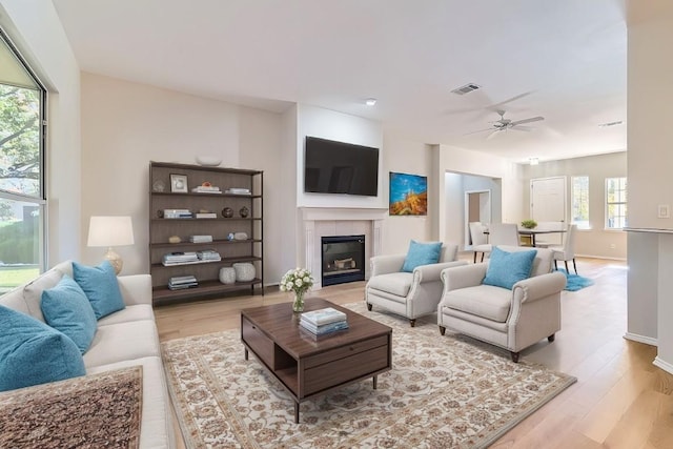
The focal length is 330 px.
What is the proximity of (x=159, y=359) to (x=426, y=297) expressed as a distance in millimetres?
2485

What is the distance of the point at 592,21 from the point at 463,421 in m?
3.28

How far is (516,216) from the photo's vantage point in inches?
370

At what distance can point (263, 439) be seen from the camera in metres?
1.69

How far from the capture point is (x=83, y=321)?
1.83m

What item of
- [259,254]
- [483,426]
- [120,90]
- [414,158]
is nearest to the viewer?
[483,426]

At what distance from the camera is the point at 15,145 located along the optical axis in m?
2.20

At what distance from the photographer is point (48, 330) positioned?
4.33ft

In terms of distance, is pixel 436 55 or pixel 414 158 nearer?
pixel 436 55

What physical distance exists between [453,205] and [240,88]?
23.6 ft

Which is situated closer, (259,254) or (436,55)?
(436,55)

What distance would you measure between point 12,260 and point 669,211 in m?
4.80

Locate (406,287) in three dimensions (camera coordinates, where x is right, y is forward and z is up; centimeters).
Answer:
(72, 336, -65)

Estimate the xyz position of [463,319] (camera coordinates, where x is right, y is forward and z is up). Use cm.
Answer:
(112, 287, -83)

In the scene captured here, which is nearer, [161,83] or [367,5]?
[367,5]

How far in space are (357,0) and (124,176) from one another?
134 inches

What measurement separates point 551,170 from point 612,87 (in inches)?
217

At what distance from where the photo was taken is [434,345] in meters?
2.86

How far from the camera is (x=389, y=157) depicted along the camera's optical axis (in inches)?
259

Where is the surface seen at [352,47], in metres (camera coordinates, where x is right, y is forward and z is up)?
(0.16, 3.19, 1.73)

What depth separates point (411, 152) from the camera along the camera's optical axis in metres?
6.96

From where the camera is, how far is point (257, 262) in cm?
501

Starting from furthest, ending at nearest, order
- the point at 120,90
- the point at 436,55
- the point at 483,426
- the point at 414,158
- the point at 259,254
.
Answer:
the point at 414,158 > the point at 259,254 > the point at 120,90 > the point at 436,55 > the point at 483,426
